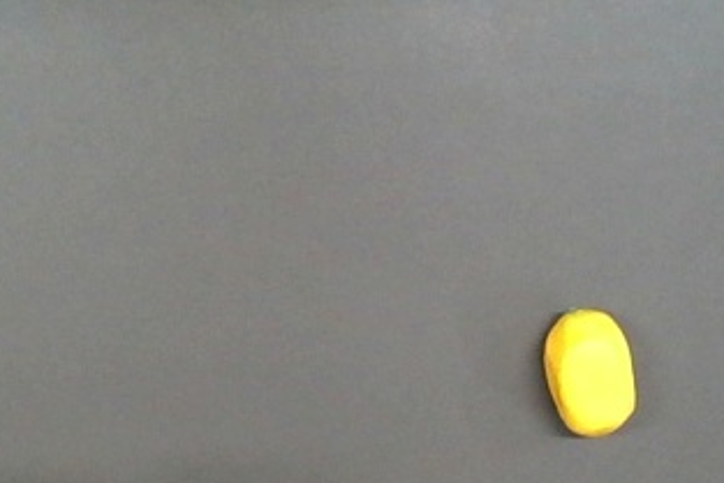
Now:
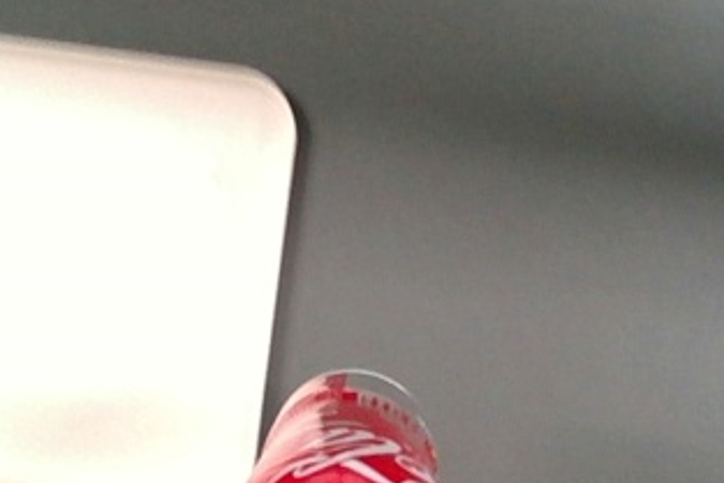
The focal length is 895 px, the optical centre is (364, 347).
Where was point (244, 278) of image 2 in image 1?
out of view
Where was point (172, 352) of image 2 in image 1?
out of view
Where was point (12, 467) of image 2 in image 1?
out of view
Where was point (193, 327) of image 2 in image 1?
out of view
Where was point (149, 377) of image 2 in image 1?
out of view
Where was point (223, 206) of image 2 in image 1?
out of view
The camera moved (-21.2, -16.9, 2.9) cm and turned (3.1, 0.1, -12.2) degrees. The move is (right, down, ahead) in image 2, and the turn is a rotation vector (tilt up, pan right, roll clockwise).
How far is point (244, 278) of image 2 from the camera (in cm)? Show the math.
In image 1: out of view, so can't triangulate
Depth ≈ 53.1 cm
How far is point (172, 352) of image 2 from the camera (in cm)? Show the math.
In image 1: out of view, so can't triangulate
Depth ≈ 53.7 cm
